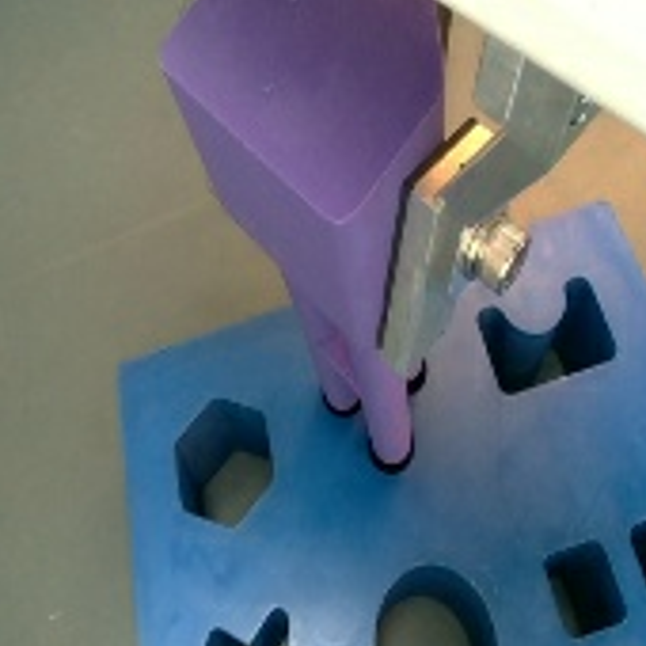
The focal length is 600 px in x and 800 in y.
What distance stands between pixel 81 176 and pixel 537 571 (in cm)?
31.0

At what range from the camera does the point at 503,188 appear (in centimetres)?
11.7

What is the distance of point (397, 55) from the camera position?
0.124 m

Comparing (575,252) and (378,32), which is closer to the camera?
(378,32)

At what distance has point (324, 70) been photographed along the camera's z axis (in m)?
0.126

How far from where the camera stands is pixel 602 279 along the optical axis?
26.4 centimetres

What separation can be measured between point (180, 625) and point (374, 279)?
143 millimetres

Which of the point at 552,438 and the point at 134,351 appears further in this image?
the point at 134,351

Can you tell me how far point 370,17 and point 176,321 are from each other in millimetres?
224

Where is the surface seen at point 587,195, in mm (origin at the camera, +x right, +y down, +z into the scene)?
(146, -52, 342)

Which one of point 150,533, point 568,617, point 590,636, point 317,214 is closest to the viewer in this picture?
point 317,214

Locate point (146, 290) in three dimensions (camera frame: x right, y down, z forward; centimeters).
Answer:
(-10.1, -1.4, 33.6)

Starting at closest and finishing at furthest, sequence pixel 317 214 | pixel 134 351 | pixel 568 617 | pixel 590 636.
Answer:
1. pixel 317 214
2. pixel 590 636
3. pixel 568 617
4. pixel 134 351

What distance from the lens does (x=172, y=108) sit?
0.388m

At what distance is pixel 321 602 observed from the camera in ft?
0.720

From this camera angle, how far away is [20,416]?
311 millimetres

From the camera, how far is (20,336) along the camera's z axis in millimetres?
330

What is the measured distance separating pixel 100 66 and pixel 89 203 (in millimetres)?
90

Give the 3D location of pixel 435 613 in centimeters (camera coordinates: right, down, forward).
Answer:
(4.9, 9.6, 26.1)

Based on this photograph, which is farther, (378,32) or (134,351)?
(134,351)

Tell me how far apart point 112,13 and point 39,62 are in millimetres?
58

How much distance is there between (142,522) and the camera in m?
0.234

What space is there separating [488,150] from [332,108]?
0.102 feet
